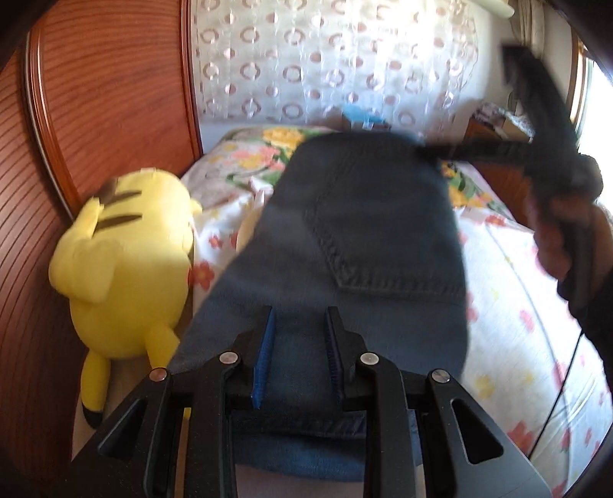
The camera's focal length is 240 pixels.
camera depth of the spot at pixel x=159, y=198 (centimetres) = 37.6
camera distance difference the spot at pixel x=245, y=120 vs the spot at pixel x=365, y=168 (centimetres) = 142.6
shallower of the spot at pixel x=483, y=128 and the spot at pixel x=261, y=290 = spot at pixel x=261, y=290
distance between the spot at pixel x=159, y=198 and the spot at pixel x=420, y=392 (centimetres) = 46.2
